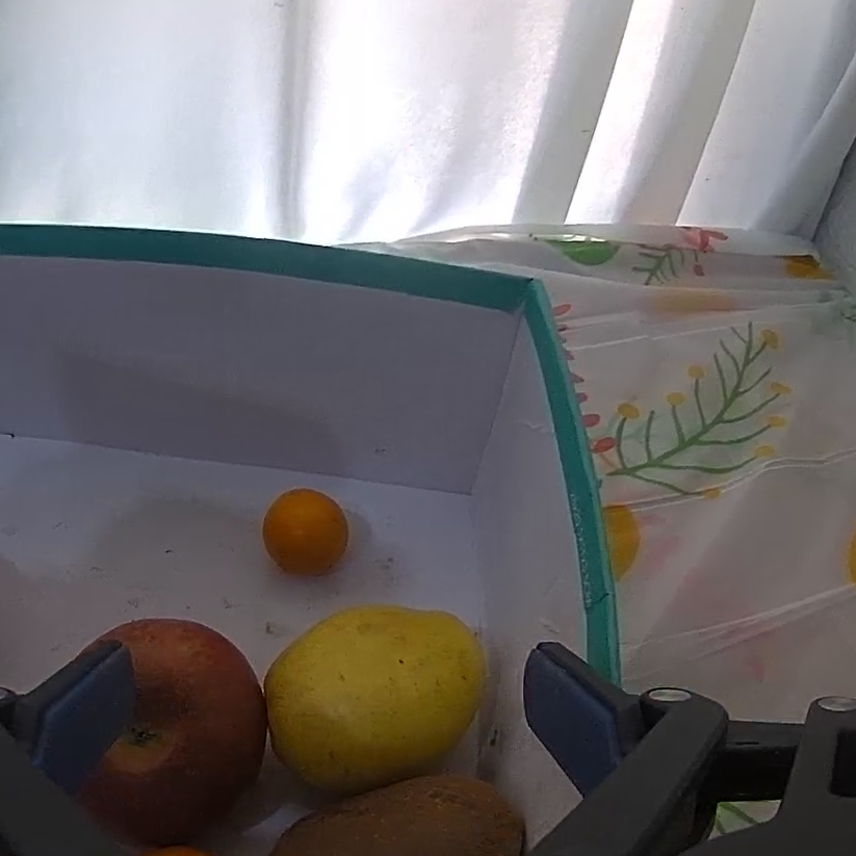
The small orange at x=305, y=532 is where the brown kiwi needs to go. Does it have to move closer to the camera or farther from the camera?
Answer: Farther
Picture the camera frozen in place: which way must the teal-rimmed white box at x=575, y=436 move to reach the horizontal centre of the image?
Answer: Left
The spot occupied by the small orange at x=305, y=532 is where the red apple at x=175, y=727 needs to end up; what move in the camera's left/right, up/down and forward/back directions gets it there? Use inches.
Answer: 1.3 inches to the right, 1.8 inches up, 3.1 inches forward
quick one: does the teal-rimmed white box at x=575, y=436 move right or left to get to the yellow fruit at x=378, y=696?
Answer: Left
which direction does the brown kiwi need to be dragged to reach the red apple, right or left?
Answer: Left
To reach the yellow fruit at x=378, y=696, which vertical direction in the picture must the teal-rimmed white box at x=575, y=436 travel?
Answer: Down
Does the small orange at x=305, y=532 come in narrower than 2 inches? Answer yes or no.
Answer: Yes
